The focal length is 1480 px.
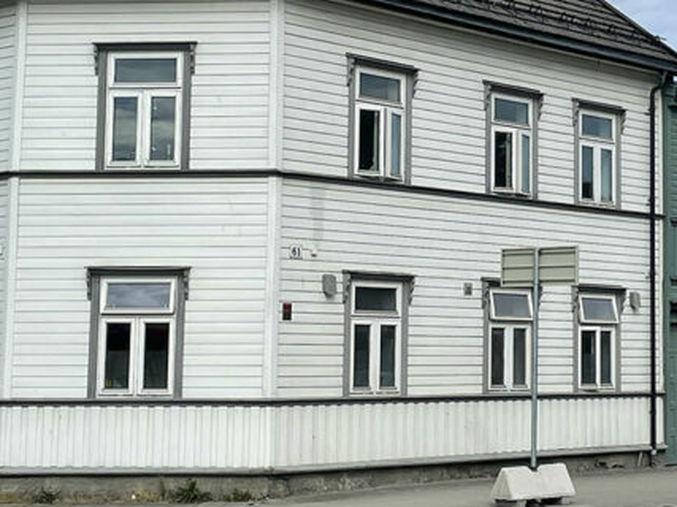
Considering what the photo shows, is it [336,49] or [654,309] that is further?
[654,309]

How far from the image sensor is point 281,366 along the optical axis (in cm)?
2053

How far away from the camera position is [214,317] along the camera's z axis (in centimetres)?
2055

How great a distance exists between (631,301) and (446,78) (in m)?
5.55

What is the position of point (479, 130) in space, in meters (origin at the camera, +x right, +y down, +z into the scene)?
(2.25, -1.96, 23.51)

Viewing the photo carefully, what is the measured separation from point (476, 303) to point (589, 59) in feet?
16.6

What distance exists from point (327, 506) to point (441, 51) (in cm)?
755

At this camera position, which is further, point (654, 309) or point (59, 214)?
point (654, 309)

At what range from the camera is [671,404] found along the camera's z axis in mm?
26486

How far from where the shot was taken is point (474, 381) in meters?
23.2

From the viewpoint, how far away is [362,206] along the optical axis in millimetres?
21701

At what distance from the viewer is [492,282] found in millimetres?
23531

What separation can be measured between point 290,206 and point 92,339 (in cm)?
322

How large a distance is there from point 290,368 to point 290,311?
0.78 meters

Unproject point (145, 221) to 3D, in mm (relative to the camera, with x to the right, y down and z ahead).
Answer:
(-2649, -457, 20765)

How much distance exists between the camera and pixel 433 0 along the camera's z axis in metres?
22.5

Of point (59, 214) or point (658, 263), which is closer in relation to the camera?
point (59, 214)

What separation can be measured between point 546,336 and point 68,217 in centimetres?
803

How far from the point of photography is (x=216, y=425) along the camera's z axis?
67.0 ft

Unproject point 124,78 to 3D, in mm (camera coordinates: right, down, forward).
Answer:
(-2998, -2471, 21112)

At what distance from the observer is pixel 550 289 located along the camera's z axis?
24310 millimetres
